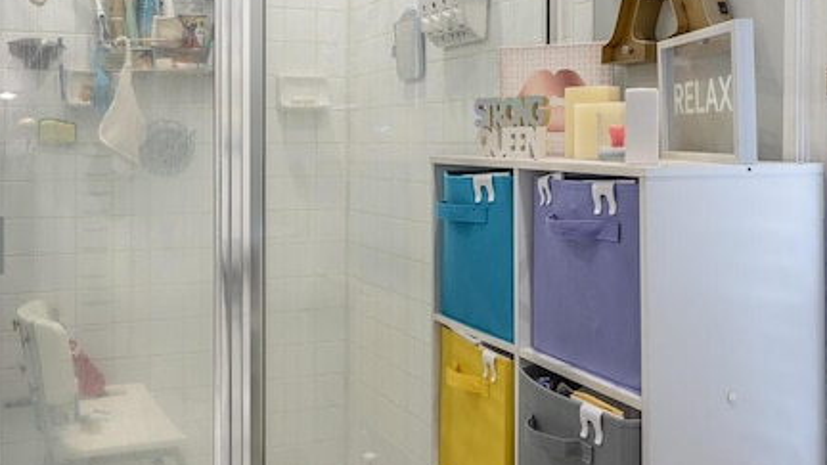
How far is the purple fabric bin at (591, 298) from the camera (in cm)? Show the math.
Edges: (602, 179), (602, 381)
True size ≈ 27.2 cm
Size in pixels = 381 - 179 = 202 px
Focal length ≈ 890 px
Depth = focal length × true size / size in pixels = 890 × 27.2 / 202 = 119.8 cm
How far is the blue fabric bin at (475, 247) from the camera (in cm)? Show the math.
Edges: (475, 172), (474, 330)
True size ≈ 26.4 cm
Size in pixels = √((475 - 474)² + (330 - 172)²) = 158 px
Depth = focal length × true size / size in pixels = 890 × 26.4 / 158 = 148.7 cm
